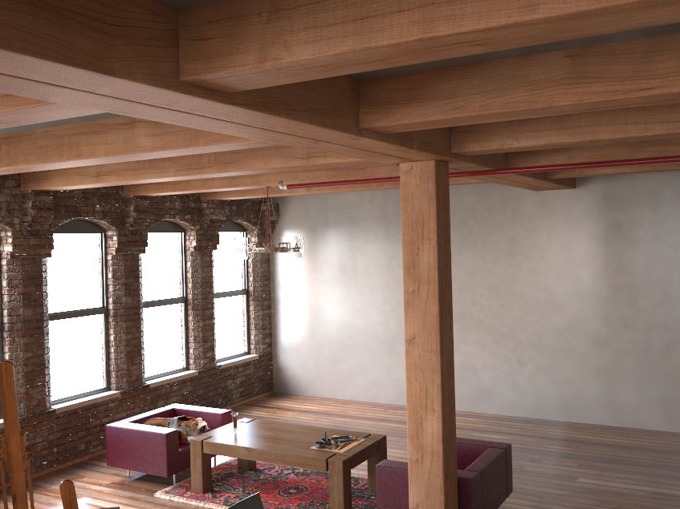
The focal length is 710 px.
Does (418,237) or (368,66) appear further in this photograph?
(418,237)

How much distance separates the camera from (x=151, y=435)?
729 cm

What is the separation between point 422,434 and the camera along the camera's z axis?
214 inches

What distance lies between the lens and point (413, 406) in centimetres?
546

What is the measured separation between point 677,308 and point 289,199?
588 cm

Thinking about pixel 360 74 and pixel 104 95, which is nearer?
pixel 104 95

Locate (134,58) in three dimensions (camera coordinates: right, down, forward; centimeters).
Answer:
(-72, -69, 249)

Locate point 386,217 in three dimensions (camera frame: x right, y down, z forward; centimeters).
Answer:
(70, -56, 1068)

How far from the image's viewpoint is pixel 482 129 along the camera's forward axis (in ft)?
16.8

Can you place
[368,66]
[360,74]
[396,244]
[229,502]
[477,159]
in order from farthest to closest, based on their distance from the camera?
[396,244]
[229,502]
[477,159]
[360,74]
[368,66]

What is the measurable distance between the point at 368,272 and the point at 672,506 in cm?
547

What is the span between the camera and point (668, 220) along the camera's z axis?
28.9ft

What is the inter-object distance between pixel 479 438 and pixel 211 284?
14.3 feet

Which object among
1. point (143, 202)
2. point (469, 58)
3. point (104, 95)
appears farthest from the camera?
point (143, 202)

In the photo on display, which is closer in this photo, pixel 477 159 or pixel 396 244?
pixel 477 159

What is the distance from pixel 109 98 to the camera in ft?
9.06

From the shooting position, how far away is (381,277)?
1076 cm

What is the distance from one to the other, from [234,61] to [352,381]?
29.3 feet

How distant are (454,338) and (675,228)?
129 inches

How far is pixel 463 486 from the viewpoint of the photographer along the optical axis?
18.5 feet

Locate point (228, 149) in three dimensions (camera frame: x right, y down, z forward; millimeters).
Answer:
(-741, -699, 4707)

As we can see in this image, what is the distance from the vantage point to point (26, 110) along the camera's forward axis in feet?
10.4

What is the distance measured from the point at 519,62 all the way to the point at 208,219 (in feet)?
23.6
